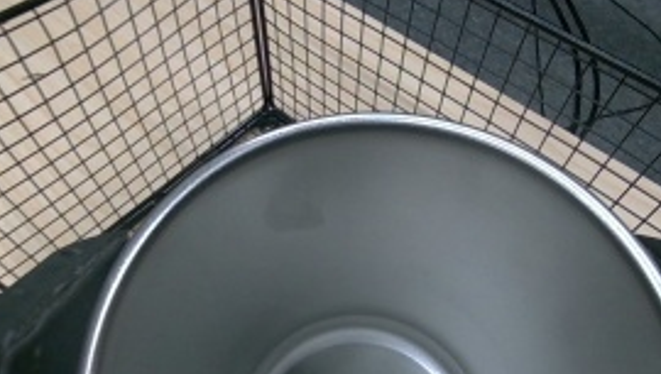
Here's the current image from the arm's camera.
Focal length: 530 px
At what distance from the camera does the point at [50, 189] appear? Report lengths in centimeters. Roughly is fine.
Estimated at 34 cm.
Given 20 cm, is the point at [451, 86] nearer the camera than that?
Nope
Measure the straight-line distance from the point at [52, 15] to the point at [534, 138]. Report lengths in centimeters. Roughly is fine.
Estimated: 38 cm.
